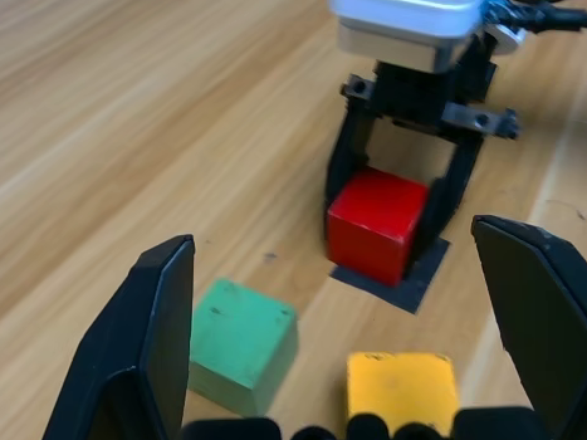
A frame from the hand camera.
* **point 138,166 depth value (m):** 0.341
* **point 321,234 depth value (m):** 0.294
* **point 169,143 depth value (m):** 0.356
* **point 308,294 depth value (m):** 0.265
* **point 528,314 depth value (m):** 0.098
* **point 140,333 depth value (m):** 0.081
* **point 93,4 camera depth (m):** 0.490
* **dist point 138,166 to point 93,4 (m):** 0.252
